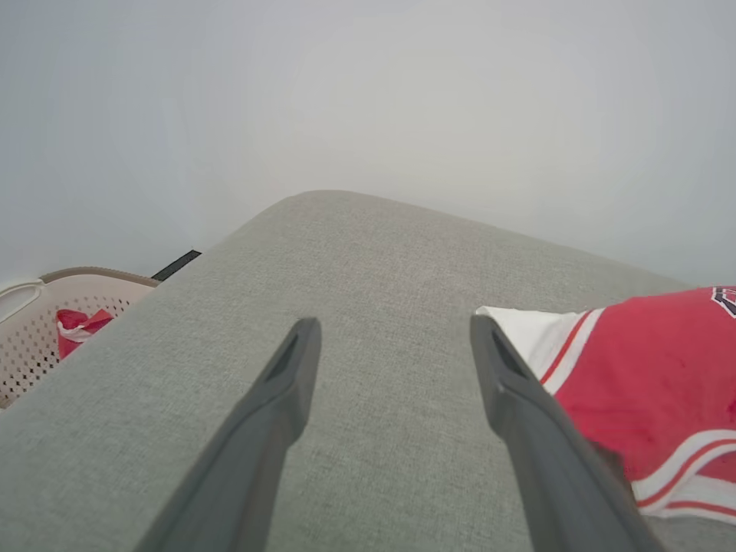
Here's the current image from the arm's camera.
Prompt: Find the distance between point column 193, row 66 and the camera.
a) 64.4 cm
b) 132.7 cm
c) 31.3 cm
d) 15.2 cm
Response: a

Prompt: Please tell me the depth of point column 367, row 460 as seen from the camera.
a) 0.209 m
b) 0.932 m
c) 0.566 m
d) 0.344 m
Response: a

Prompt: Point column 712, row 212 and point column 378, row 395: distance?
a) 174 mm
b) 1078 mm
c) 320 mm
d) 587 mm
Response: d

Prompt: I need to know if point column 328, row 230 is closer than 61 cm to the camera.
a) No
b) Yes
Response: b

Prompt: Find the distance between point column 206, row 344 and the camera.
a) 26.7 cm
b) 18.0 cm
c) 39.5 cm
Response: a

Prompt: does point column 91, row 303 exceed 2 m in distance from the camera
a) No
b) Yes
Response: a

